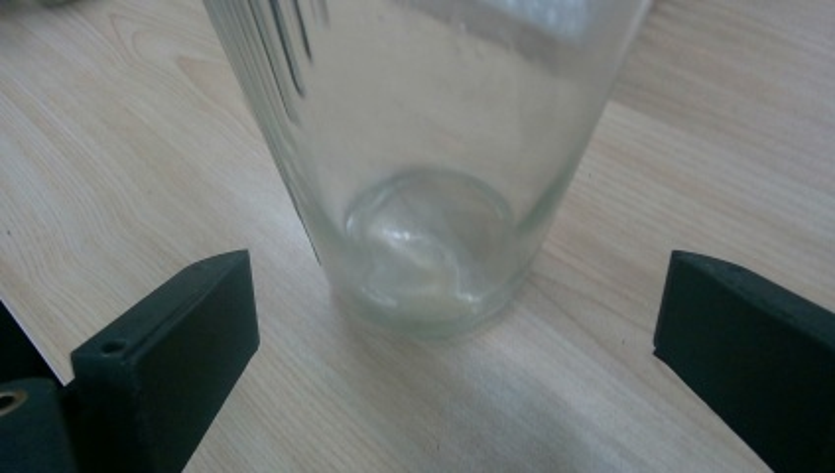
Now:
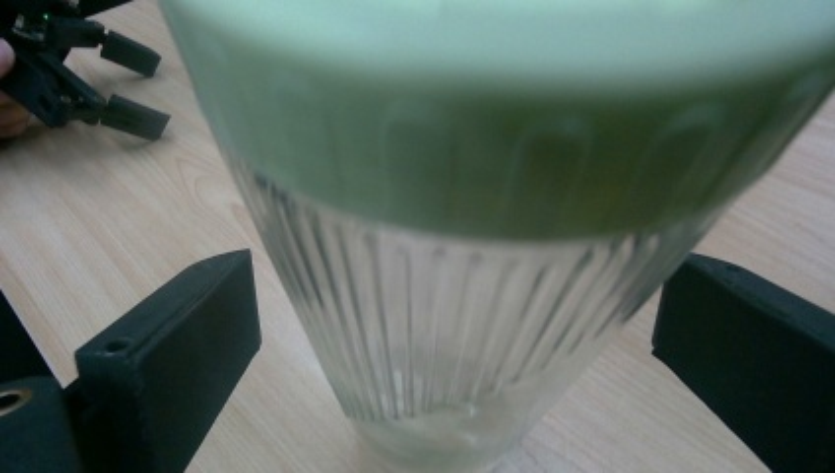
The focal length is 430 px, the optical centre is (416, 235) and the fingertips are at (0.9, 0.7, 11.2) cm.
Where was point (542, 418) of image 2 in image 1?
[543, 246]
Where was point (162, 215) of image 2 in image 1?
[93, 71]
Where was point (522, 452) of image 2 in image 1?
[533, 291]
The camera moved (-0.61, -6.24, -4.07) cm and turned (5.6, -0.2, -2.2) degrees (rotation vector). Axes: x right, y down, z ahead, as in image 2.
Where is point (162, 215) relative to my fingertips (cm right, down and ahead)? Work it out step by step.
In image 1: (93, 71)
Lens distortion: small
With the camera's turn undone = (93, 71) rotated by (-5.6, 0.2, 2.2) degrees = (111, 106)
Parallax in y = 106 - 215 = -109 px
Pixels from centre = 106 - 235 = -129 px
Depth = (focal length * move down - pixels from centre * move ahead) / parallax = (430 * (-6.24) - (-129) * (-4.07)) / (-109) = (-2683.2 - 525.03) / (-109) = -3208.23 / (-109) = 29.4 cm
Right of the camera ≈ -17.6 cm
Down from the camera ≈ -1.4 cm
Offset = (right, down, depth) - fingertips = (-17.6, -1.4, 29.4) - (0.9, 0.7, 11.2) = (-18.5, -2.1, 18.2) cm
Between the fingers? no
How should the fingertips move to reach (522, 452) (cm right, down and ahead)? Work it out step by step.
In image 1: (533, 291)
Lens distortion: small
With the camera's turn undone = (533, 291) rotated by (-5.6, 0.2, 2.2) degrees = (534, 339)
Parallax in y = 339 - 452 = -113 px
Pixels from centre = 339 - 235 = 104 px
Depth = (focal length * move down - pixels from centre * move ahead) / parallax = (430 * (-6.24) - 104 * (-4.07)) / (-113) = (-2683.2 - (-423.28)) / (-113) = -2259.92 / (-113) = 20.0 cm
Right of the camera = (x - centre x) * depth / focal length = (522 - 416) * 20.0 / 430 = 4.9 cm
Down from the camera = (y - centre y) * depth / focal length = (452 - 235) * 20.0 / 430 = 10.1 cm
Offset = (right, down, depth) - fingertips = (4.9, 10.1, 20.0) - (0.9, 0.7, 11.2) = (4.0, 9.4, 8.8) cm
Between the fingers? no
